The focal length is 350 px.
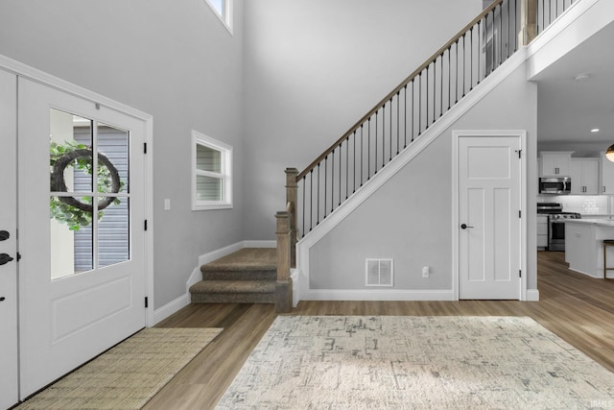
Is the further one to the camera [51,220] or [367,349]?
[367,349]

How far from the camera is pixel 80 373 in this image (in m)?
2.64

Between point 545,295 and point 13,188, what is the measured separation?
5.80 metres

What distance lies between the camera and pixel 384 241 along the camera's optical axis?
4574mm

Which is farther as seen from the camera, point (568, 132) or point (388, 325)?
point (568, 132)

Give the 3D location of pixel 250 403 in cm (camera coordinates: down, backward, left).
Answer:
(127, -227, 36)

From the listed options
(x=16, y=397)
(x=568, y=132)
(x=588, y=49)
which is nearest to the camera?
(x=16, y=397)

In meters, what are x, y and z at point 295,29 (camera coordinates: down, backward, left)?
(-3.14, -6.32, 0.20)

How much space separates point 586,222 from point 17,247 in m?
7.62

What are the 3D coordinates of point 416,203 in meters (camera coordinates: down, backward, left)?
(-0.02, -4.55, -1.41)

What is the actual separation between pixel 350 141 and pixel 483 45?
3177 mm

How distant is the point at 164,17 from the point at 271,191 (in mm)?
3260

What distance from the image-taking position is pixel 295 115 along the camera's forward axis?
636 cm

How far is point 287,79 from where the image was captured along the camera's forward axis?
6348 millimetres

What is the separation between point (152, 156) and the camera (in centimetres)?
360

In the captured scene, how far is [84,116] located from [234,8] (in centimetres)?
409

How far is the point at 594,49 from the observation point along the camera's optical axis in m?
3.48

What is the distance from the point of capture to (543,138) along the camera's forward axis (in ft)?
28.1

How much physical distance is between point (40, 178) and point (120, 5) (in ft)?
5.77

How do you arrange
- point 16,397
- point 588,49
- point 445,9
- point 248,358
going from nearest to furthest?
point 16,397 < point 248,358 < point 588,49 < point 445,9

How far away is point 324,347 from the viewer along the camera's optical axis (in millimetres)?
3133

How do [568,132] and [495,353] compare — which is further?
[568,132]

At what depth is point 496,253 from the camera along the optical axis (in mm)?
4531
